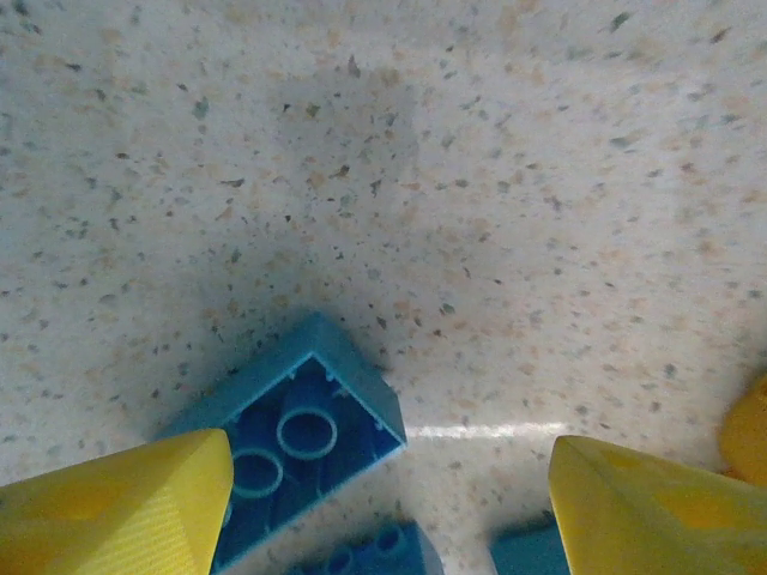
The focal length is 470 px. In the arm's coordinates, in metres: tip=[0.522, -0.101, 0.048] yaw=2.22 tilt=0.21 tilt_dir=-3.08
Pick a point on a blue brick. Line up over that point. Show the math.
Blue brick: at (309, 416)
Going straight down, the gripper lands at: (384, 429)
Offset right in the picture ≈ -0.017 m
Offset up in the picture ≈ 0.000 m
Picture right, in the arm's axes = (cos(yaw), sin(yaw)) = (cos(2.22), sin(2.22)) = (-0.605, 0.797)
Picture up, in the arm's axes = (-sin(yaw), cos(yaw)) = (-0.797, -0.605)
Move = offset right · picture right + offset up · picture up = -0.017 · (-0.605, 0.797) + 0.000 · (-0.797, -0.605) = (0.010, -0.014) m
Goal = tip + move = (0.522, -0.101) + (0.010, -0.014) = (0.532, -0.115) m
Length of the move = √(0.010² + (-0.014)²) = 0.017 m
Lined up before moving (within 0.02 m)? 0.017 < 0.02, so yes
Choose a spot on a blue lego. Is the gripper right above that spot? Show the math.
Blue lego: at (400, 550)
Going straight down, the gripper lands at: (384, 429)
Offset right in the picture ≈ 0.006 m
Offset up in the picture ≈ -0.051 m
Picture right, in the arm's axes = (cos(yaw), sin(yaw)) = (cos(2.22), sin(2.22)) = (-0.605, 0.797)
Picture up, in the arm's axes = (-sin(yaw), cos(yaw)) = (-0.797, -0.605)
Move = offset right · picture right + offset up · picture up = 0.006 · (-0.605, 0.797) + (-0.051) · (-0.797, -0.605) = (0.037, 0.036) m
Goal = tip + move = (0.522, -0.101) + (0.037, 0.036) = (0.559, -0.065) m
Length of the move = √(0.037² + 0.036²) = 0.052 m
Lined up (within 0.02 m)? 0.052 ≥ 0.02, so no
